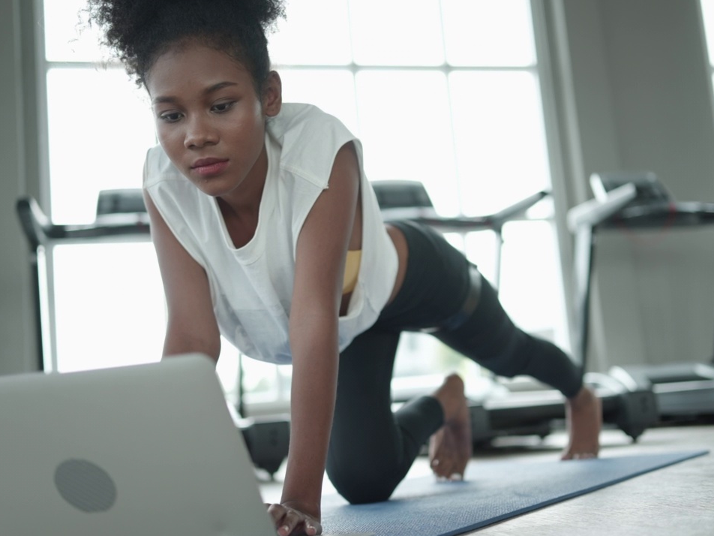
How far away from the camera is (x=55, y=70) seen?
408cm

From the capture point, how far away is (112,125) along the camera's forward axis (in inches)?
161

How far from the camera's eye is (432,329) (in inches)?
74.6

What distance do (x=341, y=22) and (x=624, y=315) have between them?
2.20m

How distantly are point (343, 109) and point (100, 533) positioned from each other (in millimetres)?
3731

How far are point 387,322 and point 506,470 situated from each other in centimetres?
66

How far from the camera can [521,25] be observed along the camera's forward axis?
4.85m

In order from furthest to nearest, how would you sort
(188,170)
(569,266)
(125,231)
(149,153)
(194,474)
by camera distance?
1. (569,266)
2. (125,231)
3. (149,153)
4. (188,170)
5. (194,474)

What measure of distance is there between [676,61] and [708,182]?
29.1 inches

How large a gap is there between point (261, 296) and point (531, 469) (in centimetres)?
98

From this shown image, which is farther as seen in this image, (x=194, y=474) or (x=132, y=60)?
(x=132, y=60)

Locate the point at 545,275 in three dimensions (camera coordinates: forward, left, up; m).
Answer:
(4.55, -1.04, -0.04)

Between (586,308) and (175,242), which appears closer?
(175,242)

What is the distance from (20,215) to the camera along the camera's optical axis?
289 centimetres

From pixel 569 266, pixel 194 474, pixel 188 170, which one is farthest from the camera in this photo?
pixel 569 266

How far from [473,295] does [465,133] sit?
284 cm

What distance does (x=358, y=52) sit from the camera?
449 centimetres

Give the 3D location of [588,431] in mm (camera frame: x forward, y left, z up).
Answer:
(2229, -623, -440)

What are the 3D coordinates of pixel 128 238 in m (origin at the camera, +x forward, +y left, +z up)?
(3.14, 0.85, 0.11)

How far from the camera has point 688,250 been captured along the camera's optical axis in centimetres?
464

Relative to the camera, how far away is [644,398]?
2956 mm

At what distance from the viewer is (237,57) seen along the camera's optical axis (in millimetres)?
1257

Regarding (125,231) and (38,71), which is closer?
(125,231)
